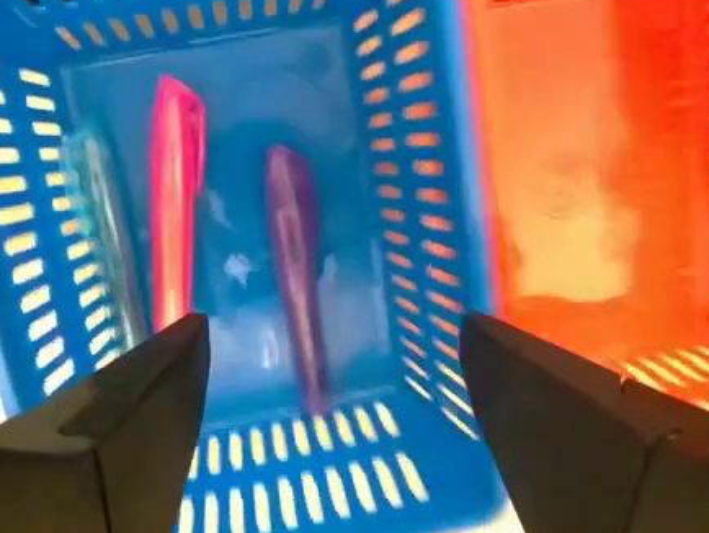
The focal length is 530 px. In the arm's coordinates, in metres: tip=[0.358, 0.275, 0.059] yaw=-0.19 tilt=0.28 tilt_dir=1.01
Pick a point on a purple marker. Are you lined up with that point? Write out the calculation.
Purple marker: pixel (293, 211)
Spot straight below the gripper: (305, 291)
Error right in the image ≈ -0.004 m
Error up in the image ≈ 0.025 m
Image right, in the arm's axes = (cos(yaw), sin(yaw)) = (cos(-0.19), sin(-0.19)) = (0.982, -0.189)
Image up, in the arm's axes = (-sin(yaw), cos(yaw)) = (0.189, 0.982)
Move = error right × image right + error up × image up = -0.004 × (0.982, -0.189) + 0.025 × (0.189, 0.982) = (0.001, 0.025) m
Target = tip + move = (0.358, 0.275) + (0.001, 0.025) = (0.359, 0.300) m
Distance to move = √(0.001² + 0.025²) = 0.025 m
Lined up (within 0.02 m)? 0.025 ≥ 0.02, so no
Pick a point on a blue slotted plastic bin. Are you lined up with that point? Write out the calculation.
Blue slotted plastic bin: pixel (307, 36)
Spot straight below the gripper: (305, 291)
Error right in the image ≈ 0.001 m
Error up in the image ≈ 0.078 m
Image right, in the arm's axes = (cos(yaw), sin(yaw)) = (cos(-0.19), sin(-0.19)) = (0.982, -0.189)
Image up, in the arm's axes = (-sin(yaw), cos(yaw)) = (0.189, 0.982)
Move = error right × image right + error up × image up = 0.001 × (0.982, -0.189) + 0.078 × (0.189, 0.982) = (0.016, 0.076) m
Target = tip + move = (0.358, 0.275) + (0.016, 0.076) = (0.374, 0.351) m
Distance to move = √(0.016² + 0.076²) = 0.078 m
Lined up (within 0.02 m)? 0.078 ≥ 0.02, so no
